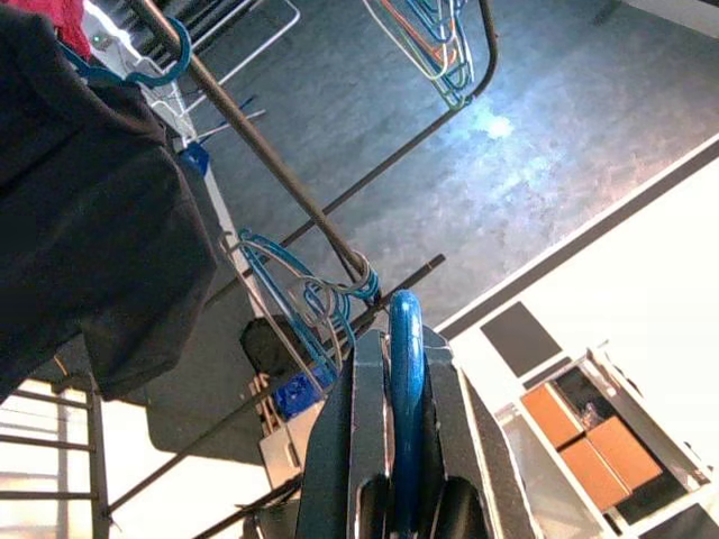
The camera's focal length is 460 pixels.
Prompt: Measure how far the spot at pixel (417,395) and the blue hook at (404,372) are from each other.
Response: 5 mm

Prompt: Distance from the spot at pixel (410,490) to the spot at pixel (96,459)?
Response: 1313 mm

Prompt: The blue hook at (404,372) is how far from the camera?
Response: 81 mm

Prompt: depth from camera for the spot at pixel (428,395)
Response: 81 mm

